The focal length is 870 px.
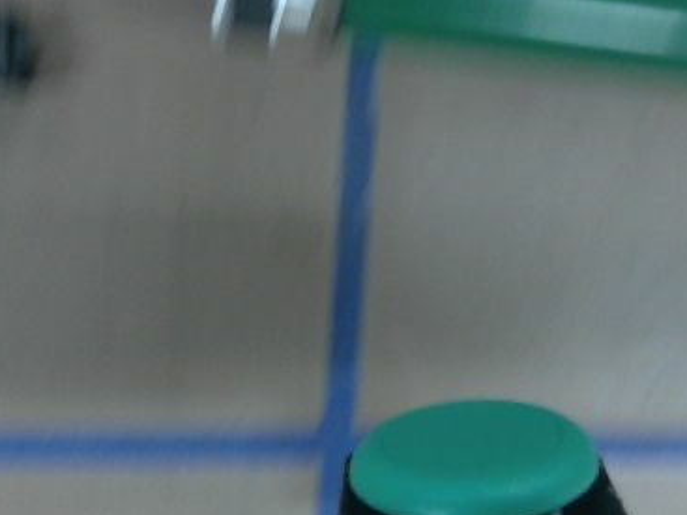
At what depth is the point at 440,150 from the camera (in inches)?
11.11

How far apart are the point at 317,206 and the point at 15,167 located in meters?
0.093

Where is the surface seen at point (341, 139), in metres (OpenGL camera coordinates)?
(-0.001, 0.038, -0.280)

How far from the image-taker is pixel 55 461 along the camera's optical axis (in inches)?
11.22

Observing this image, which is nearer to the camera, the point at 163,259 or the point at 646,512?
the point at 163,259

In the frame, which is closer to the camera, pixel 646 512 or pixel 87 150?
pixel 87 150

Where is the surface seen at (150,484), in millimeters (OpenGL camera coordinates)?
(-61, -72, -288)

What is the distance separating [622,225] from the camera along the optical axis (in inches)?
11.39

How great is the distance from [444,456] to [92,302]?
0.555 feet

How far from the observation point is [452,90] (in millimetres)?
280

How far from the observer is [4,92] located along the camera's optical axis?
0.883ft

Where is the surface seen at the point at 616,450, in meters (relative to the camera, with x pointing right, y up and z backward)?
(0.094, -0.066, -0.299)

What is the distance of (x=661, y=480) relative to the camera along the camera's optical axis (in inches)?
11.86

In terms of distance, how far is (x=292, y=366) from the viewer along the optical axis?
0.288 meters

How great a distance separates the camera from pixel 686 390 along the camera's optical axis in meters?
0.298

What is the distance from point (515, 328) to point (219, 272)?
0.327 ft

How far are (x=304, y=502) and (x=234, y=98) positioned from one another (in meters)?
0.134

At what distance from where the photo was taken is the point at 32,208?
0.275m

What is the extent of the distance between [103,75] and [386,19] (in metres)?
0.105
